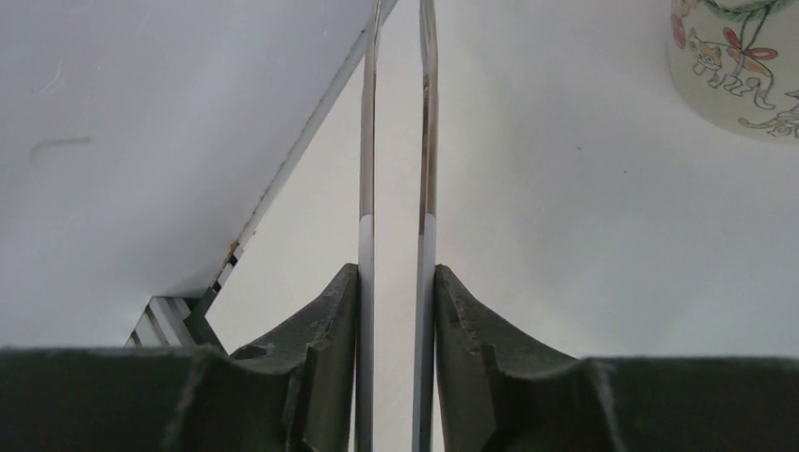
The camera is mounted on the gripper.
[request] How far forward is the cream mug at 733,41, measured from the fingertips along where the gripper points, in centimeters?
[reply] 4.1 centimeters or so.
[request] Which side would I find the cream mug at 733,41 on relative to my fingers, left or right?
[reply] The cream mug at 733,41? right.
